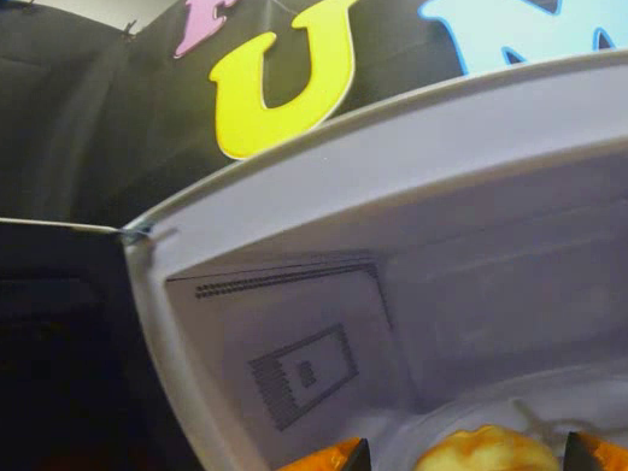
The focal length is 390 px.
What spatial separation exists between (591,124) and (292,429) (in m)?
0.21

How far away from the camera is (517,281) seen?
12.21 inches

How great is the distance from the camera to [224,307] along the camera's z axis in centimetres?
18.8

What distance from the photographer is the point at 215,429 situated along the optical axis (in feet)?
0.49

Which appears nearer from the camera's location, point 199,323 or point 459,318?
point 199,323

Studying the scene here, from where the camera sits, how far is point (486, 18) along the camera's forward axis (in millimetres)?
431

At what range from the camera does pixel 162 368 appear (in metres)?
0.15

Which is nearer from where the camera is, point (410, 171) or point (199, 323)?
point (410, 171)

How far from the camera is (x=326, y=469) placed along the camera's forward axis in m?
0.12

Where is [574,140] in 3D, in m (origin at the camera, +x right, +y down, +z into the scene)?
(0.065, -0.032, 0.085)

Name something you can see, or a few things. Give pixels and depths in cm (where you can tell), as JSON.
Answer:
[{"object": "microwave door", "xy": [3, 254]}, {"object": "white microwave", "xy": [529, 99], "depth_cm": 9.1}]

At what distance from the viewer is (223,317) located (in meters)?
0.18

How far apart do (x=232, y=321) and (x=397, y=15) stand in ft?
1.82

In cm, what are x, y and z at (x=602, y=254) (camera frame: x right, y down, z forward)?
(24.2, 1.3, 27.2)

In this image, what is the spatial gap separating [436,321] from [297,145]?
0.28m

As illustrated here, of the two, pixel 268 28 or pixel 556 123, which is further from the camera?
pixel 268 28

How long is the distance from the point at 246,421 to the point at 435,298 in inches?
9.32

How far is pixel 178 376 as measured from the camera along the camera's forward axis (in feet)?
0.50
